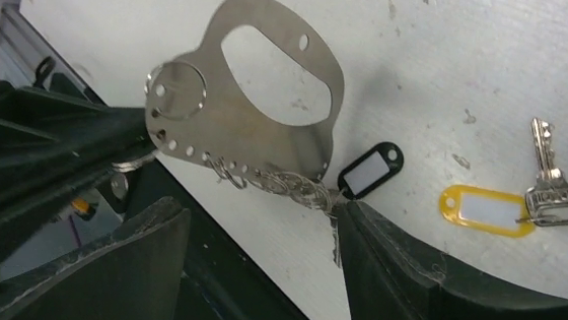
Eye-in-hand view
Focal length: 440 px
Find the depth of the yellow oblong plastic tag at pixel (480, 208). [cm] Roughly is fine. Maybe 24 centimetres.
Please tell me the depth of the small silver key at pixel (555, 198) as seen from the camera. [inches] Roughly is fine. 8 inches from the camera.
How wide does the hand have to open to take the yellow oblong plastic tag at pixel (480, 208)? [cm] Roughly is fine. About 2 centimetres, judging by the image.
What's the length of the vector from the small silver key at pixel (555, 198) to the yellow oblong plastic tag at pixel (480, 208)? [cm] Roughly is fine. approx 4 centimetres
